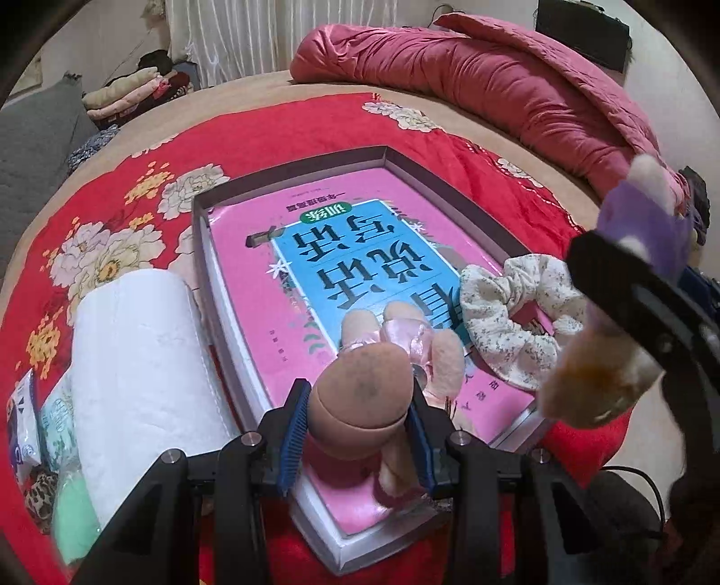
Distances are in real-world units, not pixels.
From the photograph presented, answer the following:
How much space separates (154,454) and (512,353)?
0.625 feet

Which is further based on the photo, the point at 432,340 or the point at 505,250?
the point at 505,250

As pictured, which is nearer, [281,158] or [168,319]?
[168,319]

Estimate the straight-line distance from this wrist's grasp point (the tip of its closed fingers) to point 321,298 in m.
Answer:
0.08

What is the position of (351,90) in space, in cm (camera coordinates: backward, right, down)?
(-62.1, -1.6, -66.5)

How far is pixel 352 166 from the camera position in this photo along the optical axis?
0.28 meters

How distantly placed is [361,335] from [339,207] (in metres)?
0.15

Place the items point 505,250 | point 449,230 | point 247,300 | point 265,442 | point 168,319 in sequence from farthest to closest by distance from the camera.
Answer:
point 449,230
point 505,250
point 247,300
point 168,319
point 265,442

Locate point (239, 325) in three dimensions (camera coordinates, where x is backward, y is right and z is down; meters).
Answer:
(-0.173, -0.079, 0.007)

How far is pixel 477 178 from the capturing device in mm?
291

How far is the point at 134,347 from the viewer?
0.09 meters

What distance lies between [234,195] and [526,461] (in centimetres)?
29.4

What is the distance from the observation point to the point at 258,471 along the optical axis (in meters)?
0.07

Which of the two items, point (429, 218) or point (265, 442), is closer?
point (265, 442)

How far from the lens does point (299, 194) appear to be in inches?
10.05

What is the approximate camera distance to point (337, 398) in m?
0.09

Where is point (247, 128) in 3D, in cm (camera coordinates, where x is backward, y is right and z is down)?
(-38.9, -19.9, -33.9)

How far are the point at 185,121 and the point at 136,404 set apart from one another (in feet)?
2.75

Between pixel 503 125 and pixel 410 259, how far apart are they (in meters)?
0.58

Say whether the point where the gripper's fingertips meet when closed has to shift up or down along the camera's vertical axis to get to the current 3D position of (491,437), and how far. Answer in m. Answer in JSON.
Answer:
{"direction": "down", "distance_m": 0.036}

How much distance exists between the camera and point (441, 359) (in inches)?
5.18

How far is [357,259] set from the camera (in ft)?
0.68

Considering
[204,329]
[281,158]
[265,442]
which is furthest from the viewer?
[281,158]

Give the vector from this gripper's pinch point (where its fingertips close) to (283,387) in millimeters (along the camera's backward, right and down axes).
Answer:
(-22, -42, 7)

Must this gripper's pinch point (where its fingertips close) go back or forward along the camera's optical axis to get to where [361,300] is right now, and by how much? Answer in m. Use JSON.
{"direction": "forward", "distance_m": 0.057}

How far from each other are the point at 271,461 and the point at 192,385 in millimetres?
59

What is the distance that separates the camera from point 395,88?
667 mm
